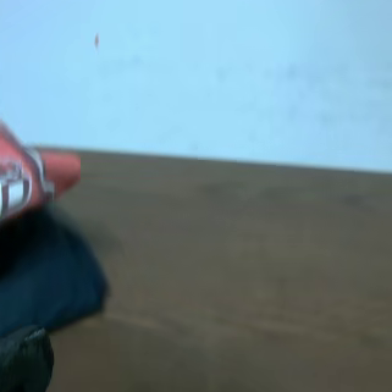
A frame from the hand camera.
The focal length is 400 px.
Do you need to move left to be aligned with the navy garment at (x=6, y=291)? (Y/N)
=> Y
how far do the fingers have to go forward to get to the navy garment at (x=6, y=291)
=> 15.7cm
